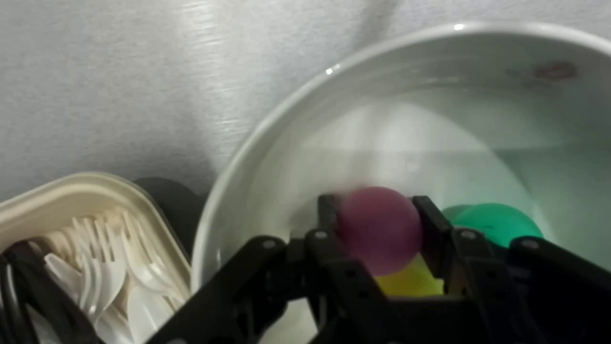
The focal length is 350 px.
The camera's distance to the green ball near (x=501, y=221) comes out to 14.0 cm.
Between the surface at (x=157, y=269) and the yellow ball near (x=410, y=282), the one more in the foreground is the yellow ball near (x=410, y=282).
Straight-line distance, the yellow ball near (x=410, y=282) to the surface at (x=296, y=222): 5.8 cm.
